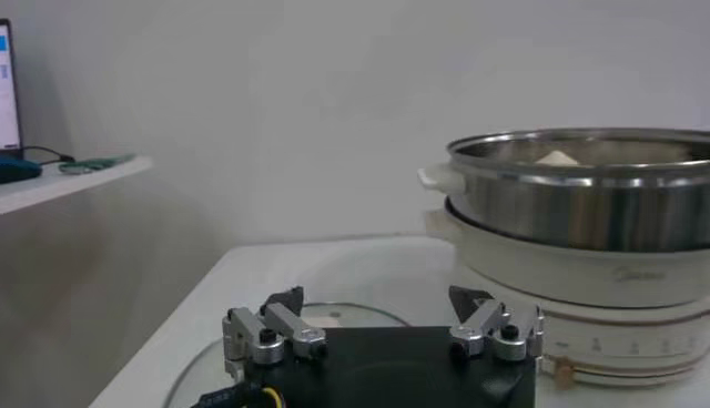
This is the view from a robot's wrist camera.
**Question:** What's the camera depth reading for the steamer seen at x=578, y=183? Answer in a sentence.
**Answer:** From the viewpoint of this photo, the steamer seen at x=578, y=183 is 29.3 cm away.

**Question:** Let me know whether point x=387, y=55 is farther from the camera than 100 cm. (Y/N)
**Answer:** N.

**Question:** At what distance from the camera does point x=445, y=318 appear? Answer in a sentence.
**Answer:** Relative to the camera, point x=445, y=318 sits at a depth of 47.8 cm.

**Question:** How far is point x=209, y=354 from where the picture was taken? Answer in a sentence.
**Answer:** In camera coordinates, point x=209, y=354 has a depth of 43.3 cm.

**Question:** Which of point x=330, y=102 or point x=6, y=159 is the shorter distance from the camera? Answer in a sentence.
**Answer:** In the depth comparison of point x=330, y=102 and point x=6, y=159, the closer one is point x=6, y=159.

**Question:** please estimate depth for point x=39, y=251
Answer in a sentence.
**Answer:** The camera sees point x=39, y=251 at a depth of 79.8 cm.

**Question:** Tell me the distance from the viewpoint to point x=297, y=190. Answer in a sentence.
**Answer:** In camera coordinates, point x=297, y=190 has a depth of 74.9 cm.

